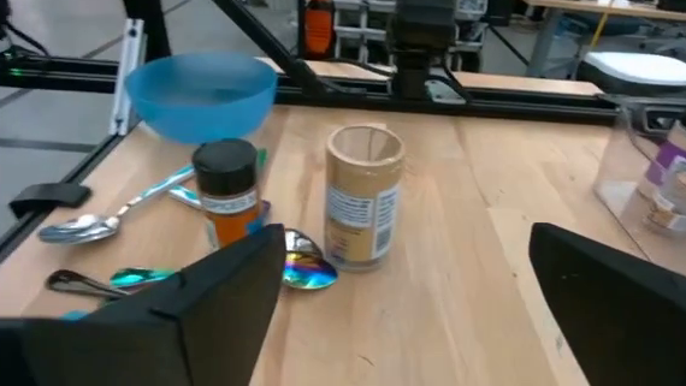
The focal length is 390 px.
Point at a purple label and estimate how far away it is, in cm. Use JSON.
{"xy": [678, 161], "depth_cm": 39.0}
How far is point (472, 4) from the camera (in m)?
1.951
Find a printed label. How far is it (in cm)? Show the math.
Position in the image: (231, 206)
Edges: (204, 208), (256, 199)
Span in the image = sqrt((256 - 204)**2 + (208 - 199)**2) = 53 px
Actual span ~ 3.6 cm
Distance from the camera = focal length * actual span / span in the image = 390 * 3.6 / 53 = 26.5 cm
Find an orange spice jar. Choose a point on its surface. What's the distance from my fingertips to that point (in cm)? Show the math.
Where the fingertips would meet: pixel (406, 237), depth ~ 10.9 cm
Orange spice jar: pixel (224, 159), depth ~ 26.4 cm
Ahead = object depth - fingertip depth = 26.4 - 10.9 = 15.5 cm
Right of the fingertips ~ -10.8 cm
Down from the fingertips ~ -2.6 cm
Straight-line distance = sqrt(ahead**2 + right**2 + down**2) = sqrt(15.5**2 + (-10.8)**2 + (-2.6)**2) = 19.1 cm
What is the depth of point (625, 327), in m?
0.072
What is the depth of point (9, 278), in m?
0.291
